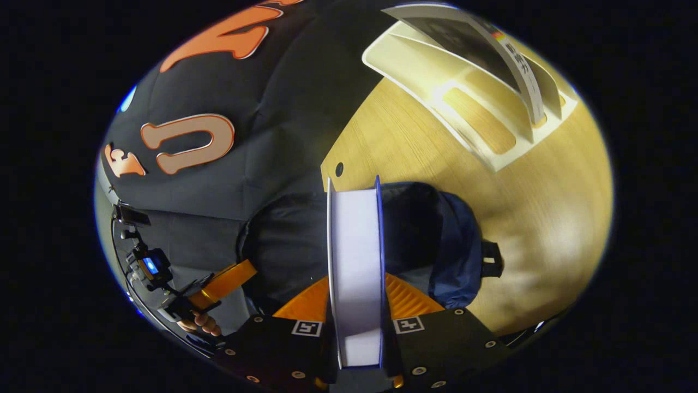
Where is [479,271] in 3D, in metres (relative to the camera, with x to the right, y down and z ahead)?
(0.187, 0.116, 0.182)

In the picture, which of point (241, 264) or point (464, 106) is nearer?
point (241, 264)

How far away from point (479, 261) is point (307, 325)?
0.780 ft

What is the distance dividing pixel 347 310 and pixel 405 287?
0.153ft

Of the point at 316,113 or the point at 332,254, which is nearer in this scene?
the point at 332,254

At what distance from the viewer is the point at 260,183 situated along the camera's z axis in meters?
0.65

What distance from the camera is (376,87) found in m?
0.45

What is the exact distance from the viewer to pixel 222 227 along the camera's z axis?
2.134ft

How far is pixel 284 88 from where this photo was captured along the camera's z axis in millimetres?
340

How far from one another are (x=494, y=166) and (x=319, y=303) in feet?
0.95

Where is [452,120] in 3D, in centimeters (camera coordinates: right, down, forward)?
(18.6, -16.5, 24.6)

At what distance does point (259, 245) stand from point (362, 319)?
177 mm

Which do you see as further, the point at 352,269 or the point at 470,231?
the point at 470,231

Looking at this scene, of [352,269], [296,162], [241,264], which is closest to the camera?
[352,269]

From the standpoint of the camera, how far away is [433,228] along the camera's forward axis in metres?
0.25

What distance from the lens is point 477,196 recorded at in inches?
8.52

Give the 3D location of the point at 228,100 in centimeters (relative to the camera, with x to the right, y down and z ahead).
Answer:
(-30.5, -28.5, 28.5)

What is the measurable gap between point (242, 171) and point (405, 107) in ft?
1.95

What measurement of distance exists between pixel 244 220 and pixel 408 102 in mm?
862

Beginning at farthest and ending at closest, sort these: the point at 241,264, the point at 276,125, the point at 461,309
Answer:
the point at 276,125 → the point at 241,264 → the point at 461,309

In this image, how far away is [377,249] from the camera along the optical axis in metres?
0.12

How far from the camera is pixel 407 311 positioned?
0.258ft

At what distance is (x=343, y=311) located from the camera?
0.331ft
